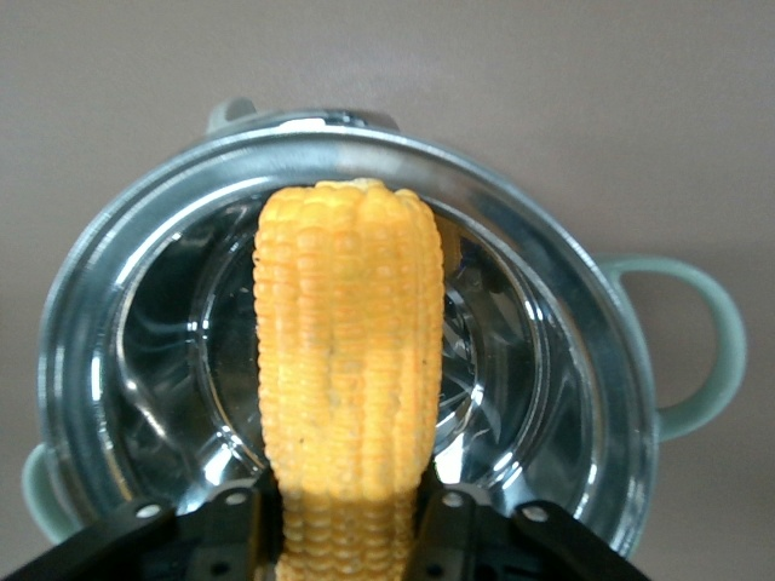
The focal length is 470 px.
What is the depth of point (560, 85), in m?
0.258
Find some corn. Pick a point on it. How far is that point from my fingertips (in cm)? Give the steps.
Where the fingertips would meet: at (359, 462), depth: about 16.4 cm
Corn: at (348, 272), depth: about 11.4 cm
Ahead = object depth - fingertip depth = 11.4 - 16.4 = -5.0 cm
Right of the fingertips: about 0.0 cm
Down from the fingertips: about -6.4 cm
Total distance = sqrt(ahead^2 + right^2 + down^2) = sqrt((-5.0)^2 + 0.0^2 + (-6.4)^2) = 8.1 cm
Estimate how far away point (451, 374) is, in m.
0.227
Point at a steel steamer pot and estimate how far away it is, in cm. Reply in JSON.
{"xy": [521, 369], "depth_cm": 21.3}
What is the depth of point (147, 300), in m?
0.182
